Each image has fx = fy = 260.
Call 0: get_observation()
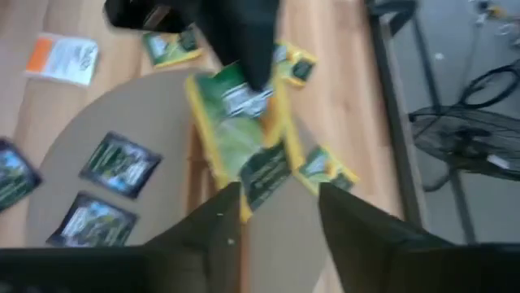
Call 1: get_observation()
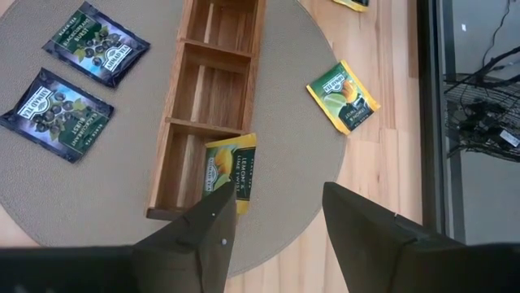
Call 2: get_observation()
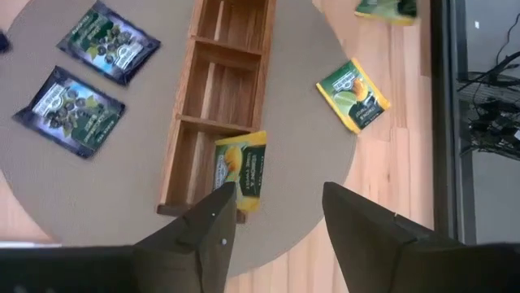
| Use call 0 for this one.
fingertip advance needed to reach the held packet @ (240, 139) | 2.6 cm. |
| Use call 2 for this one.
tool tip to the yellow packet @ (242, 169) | 12.2 cm. |
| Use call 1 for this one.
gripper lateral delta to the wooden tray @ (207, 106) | Left 6.6 cm. |
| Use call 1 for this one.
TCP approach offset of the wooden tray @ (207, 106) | 18.2 cm. |
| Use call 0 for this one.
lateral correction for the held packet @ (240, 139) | Left. |
